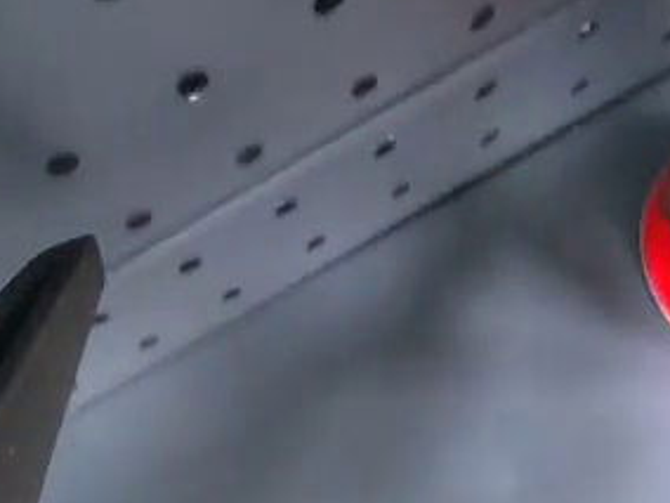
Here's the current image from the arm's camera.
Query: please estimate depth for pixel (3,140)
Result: 0.116 metres.
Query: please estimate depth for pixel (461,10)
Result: 0.140 metres.
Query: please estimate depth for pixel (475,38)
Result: 0.148 metres.
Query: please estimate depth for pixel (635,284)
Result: 0.186 metres.
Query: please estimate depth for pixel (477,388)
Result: 0.185 metres.
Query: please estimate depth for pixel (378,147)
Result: 0.165 metres.
